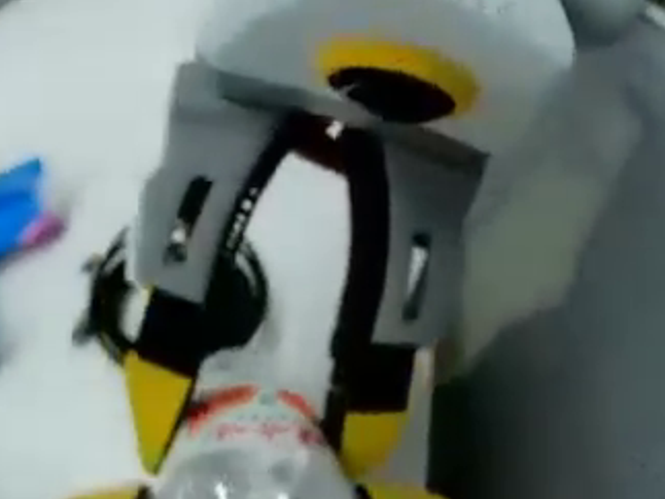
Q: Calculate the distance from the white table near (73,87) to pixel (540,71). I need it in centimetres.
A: It comes to 58.7 centimetres.
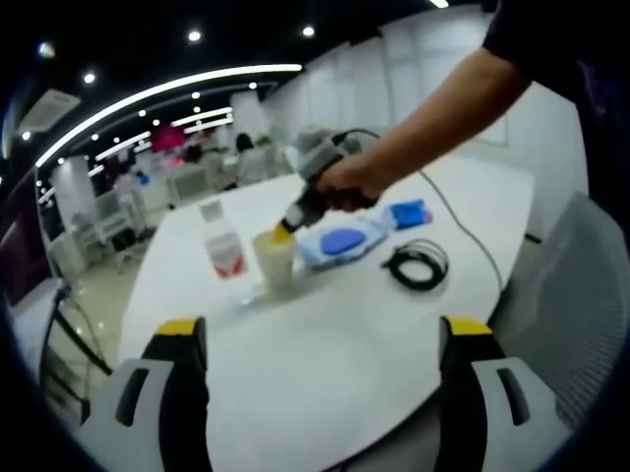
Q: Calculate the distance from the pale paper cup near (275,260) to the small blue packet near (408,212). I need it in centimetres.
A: It comes to 36.0 centimetres.
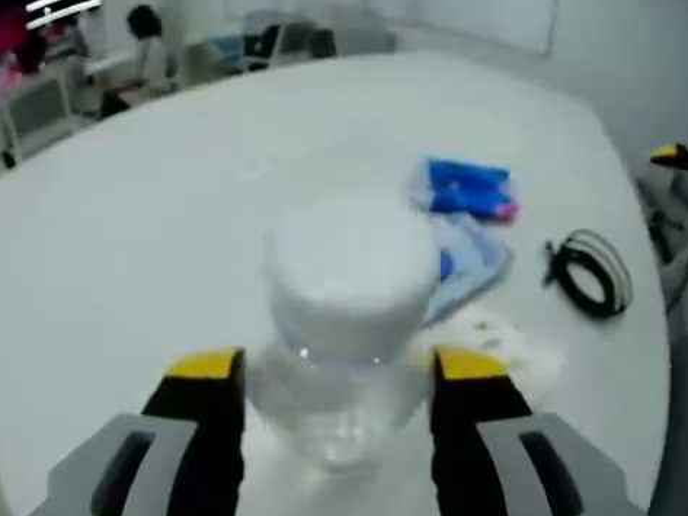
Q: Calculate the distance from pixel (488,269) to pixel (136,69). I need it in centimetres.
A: It comes to 236.1 centimetres.
